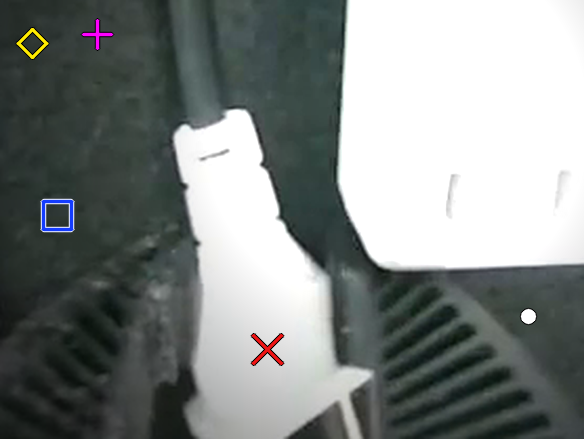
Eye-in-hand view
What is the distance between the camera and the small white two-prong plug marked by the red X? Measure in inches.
4.6 inches

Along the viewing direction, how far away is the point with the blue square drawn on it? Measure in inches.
4.4 inches

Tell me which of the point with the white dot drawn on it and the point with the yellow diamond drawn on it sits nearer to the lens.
the point with the yellow diamond drawn on it

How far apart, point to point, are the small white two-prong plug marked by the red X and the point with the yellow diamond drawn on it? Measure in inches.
1.8 inches

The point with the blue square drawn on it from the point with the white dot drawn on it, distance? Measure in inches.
2.6 inches

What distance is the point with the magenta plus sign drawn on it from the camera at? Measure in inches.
4.1 inches

